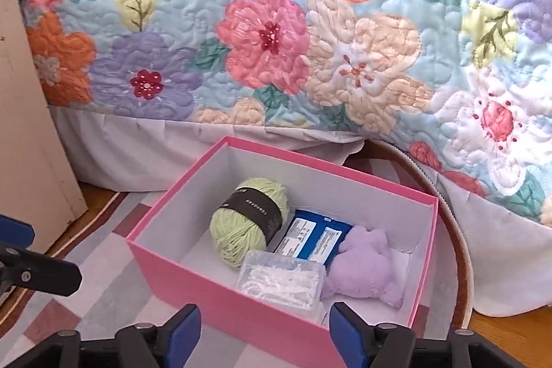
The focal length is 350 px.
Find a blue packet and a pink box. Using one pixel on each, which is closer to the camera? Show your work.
Blue packet: pixel (313, 235), depth: about 44.2 cm
Pink box: pixel (183, 269), depth: about 31.1 cm
Comparison: 31.1 < 44.2
Answer: pink box
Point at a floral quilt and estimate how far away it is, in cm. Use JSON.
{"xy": [475, 38], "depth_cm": 25.0}
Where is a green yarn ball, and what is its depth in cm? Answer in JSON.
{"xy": [235, 233], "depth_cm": 39.7}
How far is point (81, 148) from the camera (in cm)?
50.6
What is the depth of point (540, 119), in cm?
24.9
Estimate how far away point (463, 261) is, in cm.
36.7
